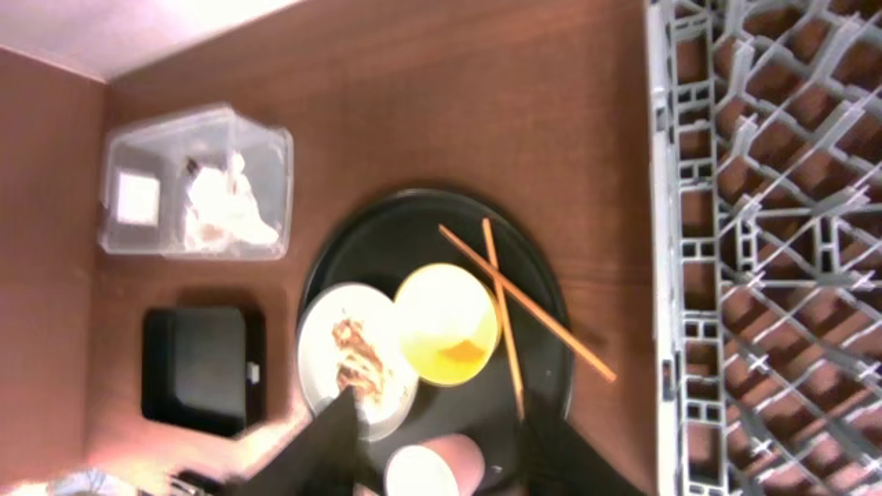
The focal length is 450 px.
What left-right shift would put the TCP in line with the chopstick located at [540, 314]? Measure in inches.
right 4.0 inches
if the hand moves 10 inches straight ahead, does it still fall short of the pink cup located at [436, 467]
no
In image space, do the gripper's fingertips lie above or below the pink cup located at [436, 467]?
above
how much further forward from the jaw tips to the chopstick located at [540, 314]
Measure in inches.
12.0 inches
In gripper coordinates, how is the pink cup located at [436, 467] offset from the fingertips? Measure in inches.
left 0.1 inches / down 11.3 inches / forward 8.7 inches
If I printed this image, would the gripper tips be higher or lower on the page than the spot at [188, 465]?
higher
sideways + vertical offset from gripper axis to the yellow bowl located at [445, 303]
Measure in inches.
right 0.3 inches / down 7.4 inches
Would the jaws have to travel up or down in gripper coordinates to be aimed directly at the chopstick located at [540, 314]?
down
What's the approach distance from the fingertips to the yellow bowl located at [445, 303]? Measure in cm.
34.8 centimetres
